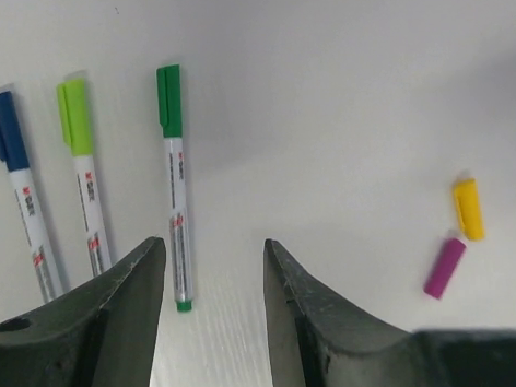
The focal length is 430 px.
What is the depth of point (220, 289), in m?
0.257
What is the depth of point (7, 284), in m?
0.230
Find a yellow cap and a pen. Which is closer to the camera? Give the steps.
Yellow cap: at (469, 215), depth ~ 28.6 cm
Pen: at (0, 112), depth ~ 21.7 cm
Compare the depths: 21.7 < 28.6
Closer to the camera: pen
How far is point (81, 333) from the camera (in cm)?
7.1
